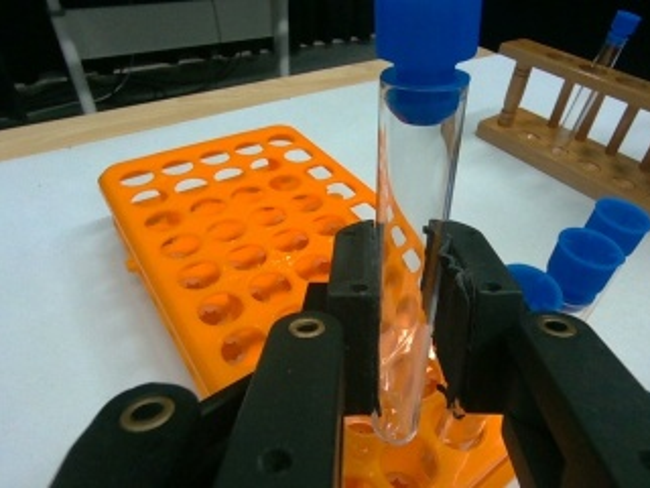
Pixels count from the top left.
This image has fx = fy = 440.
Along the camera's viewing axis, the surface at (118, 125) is 43.9 centimeters out.
